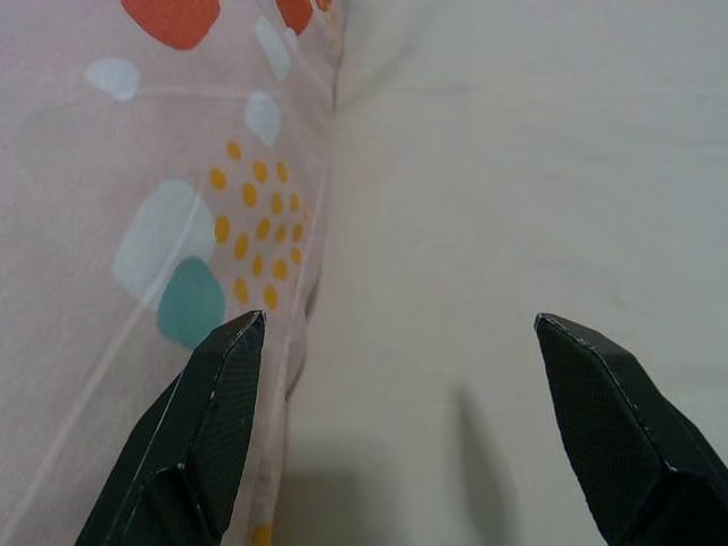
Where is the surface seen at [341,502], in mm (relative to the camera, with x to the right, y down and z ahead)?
(-8, 86, 167)

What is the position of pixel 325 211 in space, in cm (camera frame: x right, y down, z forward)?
(-2.0, -3.0, 24.3)

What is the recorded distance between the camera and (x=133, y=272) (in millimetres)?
118

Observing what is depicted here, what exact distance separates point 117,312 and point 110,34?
81mm

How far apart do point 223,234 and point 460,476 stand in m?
0.121

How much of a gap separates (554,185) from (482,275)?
0.068 meters

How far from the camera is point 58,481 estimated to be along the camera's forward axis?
0.299 feet

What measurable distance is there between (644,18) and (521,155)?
17.2cm

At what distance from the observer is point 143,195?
0.128 m

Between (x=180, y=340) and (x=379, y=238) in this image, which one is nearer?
(x=180, y=340)

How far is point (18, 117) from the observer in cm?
10.5

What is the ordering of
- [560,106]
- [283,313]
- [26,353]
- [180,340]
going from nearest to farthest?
[26,353]
[180,340]
[283,313]
[560,106]

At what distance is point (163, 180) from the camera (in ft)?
0.442

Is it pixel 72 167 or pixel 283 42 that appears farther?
pixel 283 42

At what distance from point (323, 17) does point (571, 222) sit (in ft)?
0.733

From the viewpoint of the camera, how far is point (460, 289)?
0.678 feet

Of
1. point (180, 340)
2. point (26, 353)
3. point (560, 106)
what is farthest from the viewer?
point (560, 106)

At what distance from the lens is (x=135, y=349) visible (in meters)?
0.115

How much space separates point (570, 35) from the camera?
0.320 m

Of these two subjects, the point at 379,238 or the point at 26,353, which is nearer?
the point at 26,353

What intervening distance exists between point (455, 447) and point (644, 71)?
0.861 feet

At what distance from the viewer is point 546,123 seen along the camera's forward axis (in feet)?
0.874

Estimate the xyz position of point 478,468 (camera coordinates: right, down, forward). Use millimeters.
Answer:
(42, 73, 168)
